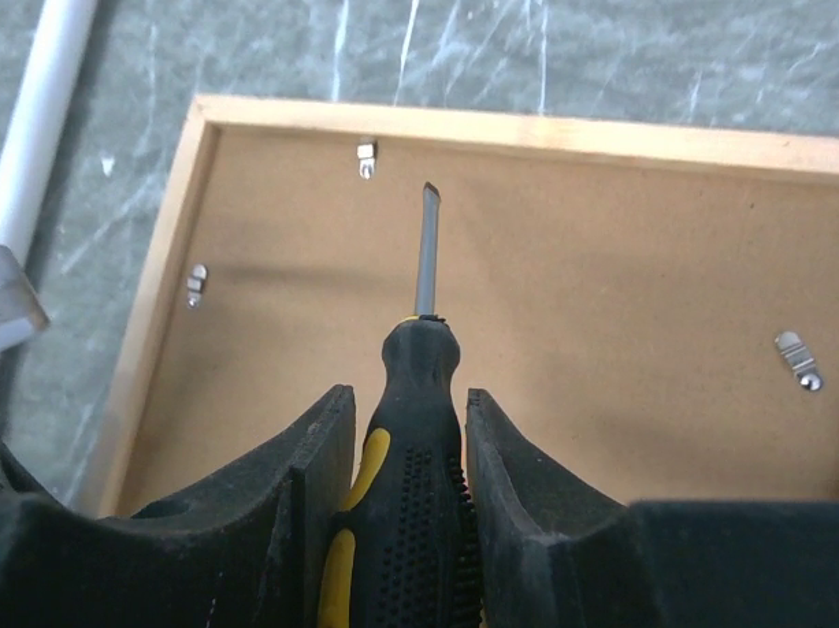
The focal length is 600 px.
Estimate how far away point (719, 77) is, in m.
0.246
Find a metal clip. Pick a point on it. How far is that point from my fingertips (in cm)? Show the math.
Where the fingertips would meet: pixel (410, 400), depth ≈ 14.9 cm
Metal clip: pixel (791, 348), depth ≈ 21.5 cm
Ahead = object depth - fingertip depth = 21.5 - 14.9 = 6.6 cm
Right of the fingertips ≈ 13.6 cm
Down from the fingertips ≈ -1.1 cm
Straight-line distance = sqrt(ahead^2 + right^2 + down^2) = sqrt(6.6^2 + 13.6^2 + (-1.1)^2) = 15.2 cm
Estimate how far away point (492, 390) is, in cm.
24.8
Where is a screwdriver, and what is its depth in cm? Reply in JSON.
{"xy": [400, 595], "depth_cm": 9.6}
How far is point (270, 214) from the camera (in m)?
0.297
